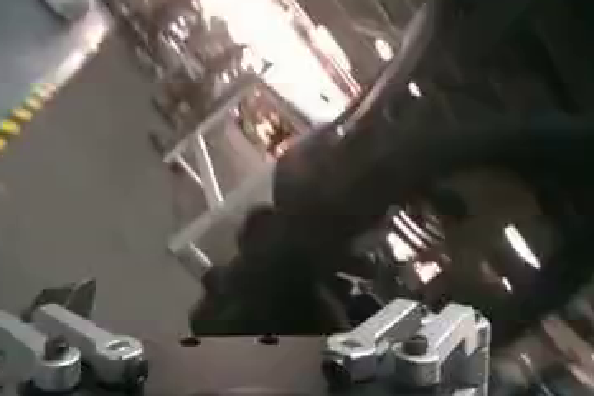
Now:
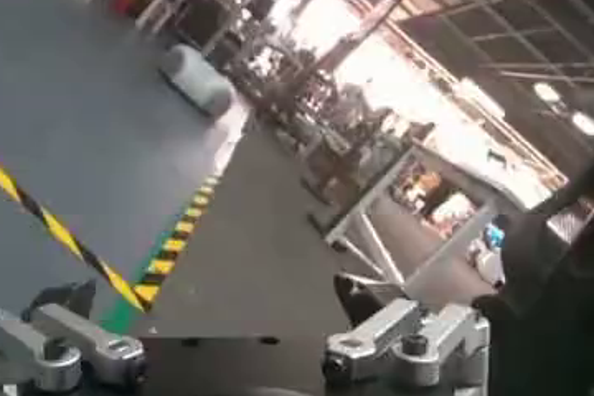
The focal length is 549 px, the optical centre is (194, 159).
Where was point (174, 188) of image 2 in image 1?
[3, 88]
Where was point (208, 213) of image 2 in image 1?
[40, 118]
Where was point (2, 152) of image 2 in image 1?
out of view
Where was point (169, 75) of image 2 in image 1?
out of view
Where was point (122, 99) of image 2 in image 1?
out of view
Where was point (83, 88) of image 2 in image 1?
out of view
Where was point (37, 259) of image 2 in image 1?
out of view
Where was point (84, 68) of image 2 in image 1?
out of view
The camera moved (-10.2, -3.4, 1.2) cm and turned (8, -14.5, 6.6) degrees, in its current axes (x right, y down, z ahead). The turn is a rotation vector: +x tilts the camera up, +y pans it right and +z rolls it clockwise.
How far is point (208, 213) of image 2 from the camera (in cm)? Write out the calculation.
In image 1: (40, 118)
Lens distortion: small
Without the rotation = (40, 118) rotated by (-8, 14.5, -6.6) degrees = (183, 205)
Disparity in x = 183 - 208 = -25 px
Pixels from centre = 183 - 194 = -11 px
Depth = (focal length * move right - pixels from centre * move ahead) / disparity = (549 * (-10.2) - (-11) * 1.2) / (-25) = (-5599.8 - (-13.2)) / (-25) = -5586.6 / (-25) = 223.5 cm
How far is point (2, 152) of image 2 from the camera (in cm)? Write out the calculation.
In image 1: out of view, so can't triangulate
Depth: about 138.5 cm
